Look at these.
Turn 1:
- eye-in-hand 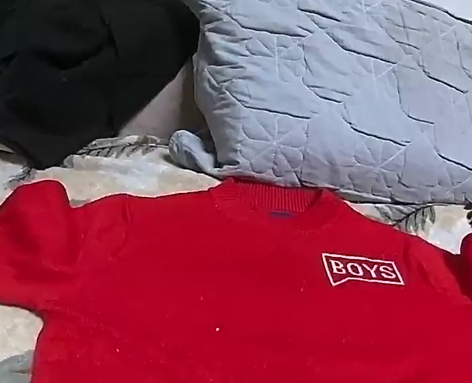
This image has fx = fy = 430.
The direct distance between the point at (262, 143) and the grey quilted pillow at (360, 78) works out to seven inches.
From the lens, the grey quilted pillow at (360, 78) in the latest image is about twenty-one inches away.
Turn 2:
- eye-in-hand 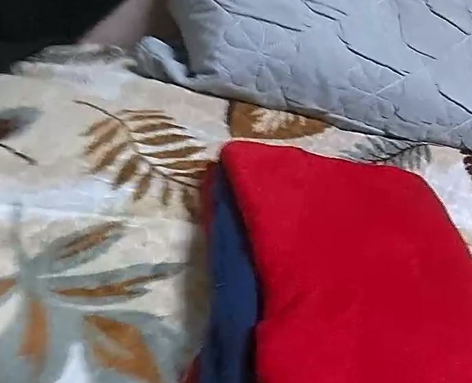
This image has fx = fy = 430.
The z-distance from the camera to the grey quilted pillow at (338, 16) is seventeen inches.
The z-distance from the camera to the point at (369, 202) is eleven inches.
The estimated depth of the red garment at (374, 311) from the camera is eight inches.
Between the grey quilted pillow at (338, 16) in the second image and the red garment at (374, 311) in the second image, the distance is fourteen inches.
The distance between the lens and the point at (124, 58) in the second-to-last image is twenty-two inches.
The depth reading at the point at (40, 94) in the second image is fifteen inches.
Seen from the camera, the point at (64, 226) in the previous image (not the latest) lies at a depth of fourteen inches.
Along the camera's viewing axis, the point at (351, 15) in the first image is twenty-two inches out.
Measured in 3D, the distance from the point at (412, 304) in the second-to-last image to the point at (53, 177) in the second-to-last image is sixteen inches.
